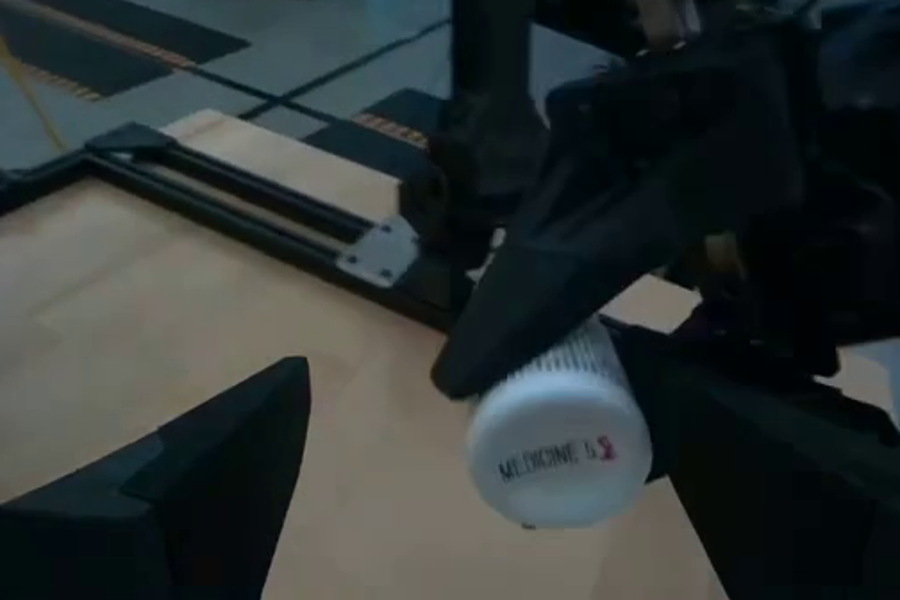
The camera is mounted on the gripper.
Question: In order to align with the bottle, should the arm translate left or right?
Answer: Right.

